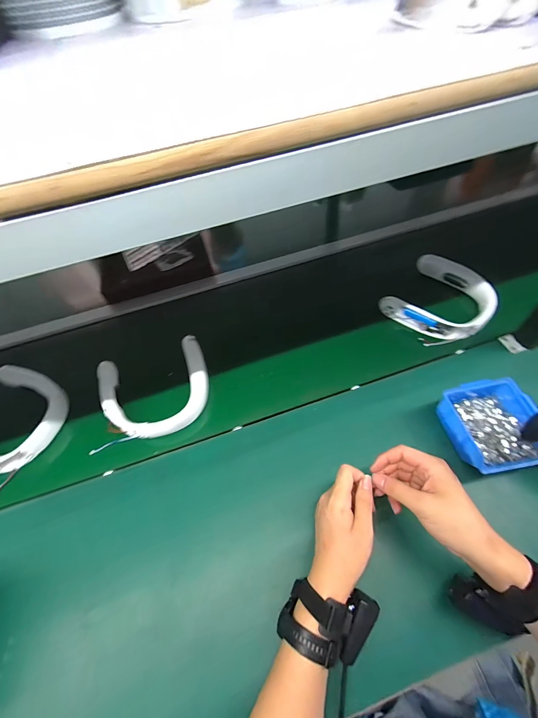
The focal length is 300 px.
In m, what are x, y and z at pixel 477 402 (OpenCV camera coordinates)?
(0.386, 0.080, 0.557)

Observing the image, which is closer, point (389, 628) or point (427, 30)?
point (427, 30)

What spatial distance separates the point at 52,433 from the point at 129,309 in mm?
379

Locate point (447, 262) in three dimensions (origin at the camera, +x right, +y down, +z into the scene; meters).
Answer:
(0.449, -0.242, 0.754)

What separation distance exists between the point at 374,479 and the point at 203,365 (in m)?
0.396

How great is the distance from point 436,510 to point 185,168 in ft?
1.418

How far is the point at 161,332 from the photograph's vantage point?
0.871 m

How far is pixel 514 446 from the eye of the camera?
1.638 ft

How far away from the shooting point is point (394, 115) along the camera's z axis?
8.69 inches

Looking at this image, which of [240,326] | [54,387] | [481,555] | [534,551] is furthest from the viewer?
[240,326]

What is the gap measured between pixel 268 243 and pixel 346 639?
1550 mm

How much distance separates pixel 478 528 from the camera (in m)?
0.347

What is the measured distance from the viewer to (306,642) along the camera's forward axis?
0.337 meters

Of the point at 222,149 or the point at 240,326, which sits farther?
the point at 240,326

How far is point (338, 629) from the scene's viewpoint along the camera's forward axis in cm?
34.3

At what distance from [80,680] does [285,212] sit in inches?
62.66

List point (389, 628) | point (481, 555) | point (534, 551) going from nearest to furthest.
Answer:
point (481, 555) < point (389, 628) < point (534, 551)

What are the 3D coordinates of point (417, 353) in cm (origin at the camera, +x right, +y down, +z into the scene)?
(36.8, -1.5, 74.4)

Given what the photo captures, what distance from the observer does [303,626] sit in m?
0.347

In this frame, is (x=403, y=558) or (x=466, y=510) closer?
(x=466, y=510)

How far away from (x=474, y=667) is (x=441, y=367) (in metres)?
0.555

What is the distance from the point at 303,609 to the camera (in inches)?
14.17

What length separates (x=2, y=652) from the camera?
1.357 feet
